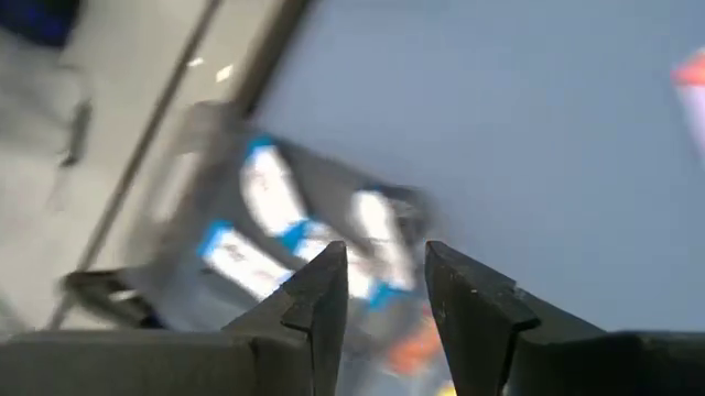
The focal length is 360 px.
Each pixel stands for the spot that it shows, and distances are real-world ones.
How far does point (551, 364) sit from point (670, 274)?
0.231 m

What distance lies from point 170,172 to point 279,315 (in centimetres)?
23.1

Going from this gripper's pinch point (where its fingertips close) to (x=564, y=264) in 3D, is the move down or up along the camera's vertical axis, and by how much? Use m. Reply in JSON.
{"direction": "down", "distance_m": 0.022}

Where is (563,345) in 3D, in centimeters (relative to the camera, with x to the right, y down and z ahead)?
(2.8, 1.9, 4.8)

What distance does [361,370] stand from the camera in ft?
0.785

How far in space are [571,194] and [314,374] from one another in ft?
0.766

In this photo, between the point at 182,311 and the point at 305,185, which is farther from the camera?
the point at 182,311

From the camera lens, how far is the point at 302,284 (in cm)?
7.5

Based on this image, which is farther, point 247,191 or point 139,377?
point 247,191

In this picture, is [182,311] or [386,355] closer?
[386,355]

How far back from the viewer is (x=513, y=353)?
5.9cm

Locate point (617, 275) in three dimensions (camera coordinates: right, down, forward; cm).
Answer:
(16.4, 4.6, 22.1)

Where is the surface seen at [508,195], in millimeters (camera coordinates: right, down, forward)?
(106, -4, 248)

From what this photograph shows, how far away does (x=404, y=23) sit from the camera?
291 millimetres

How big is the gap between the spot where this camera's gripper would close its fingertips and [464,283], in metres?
0.035

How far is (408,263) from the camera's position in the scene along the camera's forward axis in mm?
229

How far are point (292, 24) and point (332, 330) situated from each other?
31.3cm

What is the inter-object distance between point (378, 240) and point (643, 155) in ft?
0.585

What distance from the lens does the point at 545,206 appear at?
239mm

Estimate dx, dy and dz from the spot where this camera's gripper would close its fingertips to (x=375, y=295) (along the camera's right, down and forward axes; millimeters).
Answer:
(3, 42, 122)

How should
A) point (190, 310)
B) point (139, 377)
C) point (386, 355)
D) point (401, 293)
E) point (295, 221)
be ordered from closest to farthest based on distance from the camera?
1. point (139, 377)
2. point (401, 293)
3. point (386, 355)
4. point (295, 221)
5. point (190, 310)

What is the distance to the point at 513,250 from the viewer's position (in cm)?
24.2

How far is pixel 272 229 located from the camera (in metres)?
0.283

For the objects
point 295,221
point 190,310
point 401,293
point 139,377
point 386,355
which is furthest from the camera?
point 190,310

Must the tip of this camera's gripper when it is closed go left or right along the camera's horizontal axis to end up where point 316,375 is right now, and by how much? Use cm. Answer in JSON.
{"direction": "left", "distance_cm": 1.7}

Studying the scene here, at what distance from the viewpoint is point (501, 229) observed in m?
0.246

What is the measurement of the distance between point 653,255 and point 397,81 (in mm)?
210
